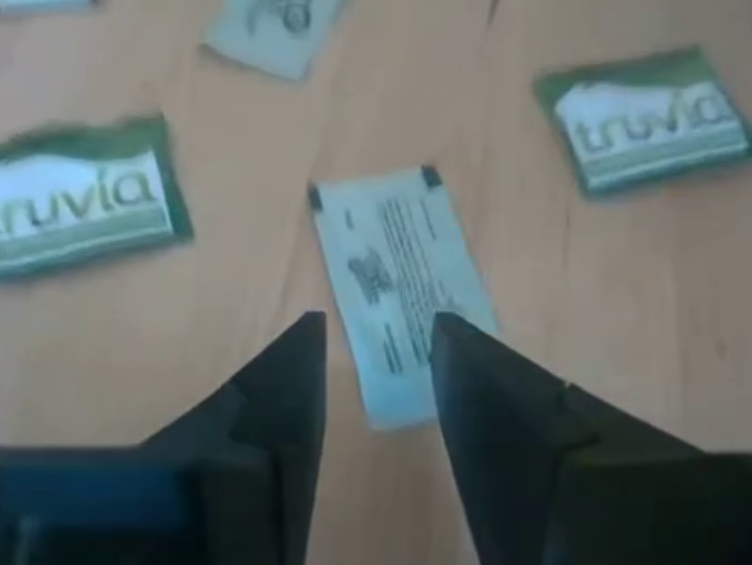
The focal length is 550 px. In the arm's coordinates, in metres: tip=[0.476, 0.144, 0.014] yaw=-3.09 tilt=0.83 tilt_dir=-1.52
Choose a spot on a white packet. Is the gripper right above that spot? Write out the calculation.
White packet: pixel (392, 301)
Spot straight below the gripper: (377, 372)
Offset right in the image ≈ 0.004 m
Offset up in the image ≈ 0.016 m
Image right, in the arm's axes = (cos(yaw), sin(yaw)) = (cos(-3.09), sin(-3.09)) = (-0.999, -0.052)
Image up, in the arm's axes = (-sin(yaw), cos(yaw)) = (0.052, -0.999)
Move = offset right * image right + offset up * image up = 0.004 * (-0.999, -0.052) + 0.016 * (0.052, -0.999) = (-0.003, -0.016) m
Target = tip + move = (0.476, 0.144) + (-0.003, -0.016) = (0.473, 0.128) m
Length of the move = sqrt((-0.003)^2 + (-0.016)^2) = 0.016 m
Lined up (within 0.02 m)? 0.016 < 0.02, so yes
